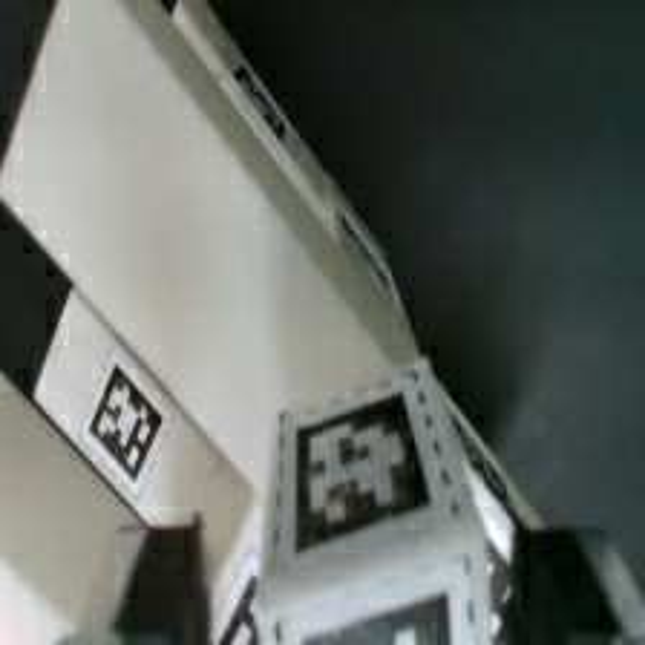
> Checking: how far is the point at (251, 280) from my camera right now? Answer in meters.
Somewhere near 0.088 meters.
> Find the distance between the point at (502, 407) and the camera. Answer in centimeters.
Estimated at 20.5 centimeters.
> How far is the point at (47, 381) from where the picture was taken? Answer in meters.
About 0.171 meters from the camera.
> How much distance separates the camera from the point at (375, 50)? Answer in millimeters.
Depth: 176 millimeters.
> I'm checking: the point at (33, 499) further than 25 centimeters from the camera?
No.
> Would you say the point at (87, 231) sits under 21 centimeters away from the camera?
Yes.
